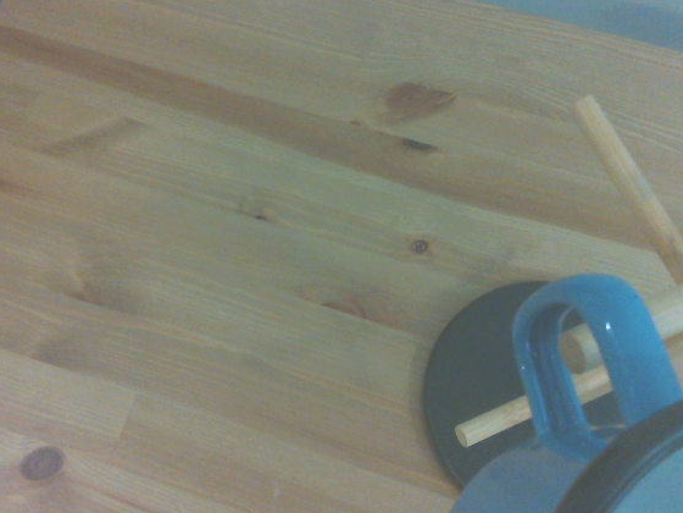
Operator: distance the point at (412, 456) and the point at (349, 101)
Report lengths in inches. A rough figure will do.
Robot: I'd say 10 inches.
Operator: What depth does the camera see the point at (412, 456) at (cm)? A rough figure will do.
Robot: It's roughly 46 centimetres from the lens.
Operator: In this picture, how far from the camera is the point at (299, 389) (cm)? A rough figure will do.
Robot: 48 centimetres from the camera.
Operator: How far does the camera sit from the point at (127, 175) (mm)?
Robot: Close to 530 millimetres.
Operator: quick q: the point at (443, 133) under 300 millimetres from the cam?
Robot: no
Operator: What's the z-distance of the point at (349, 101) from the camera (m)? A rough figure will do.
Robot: Maybe 0.55 metres.
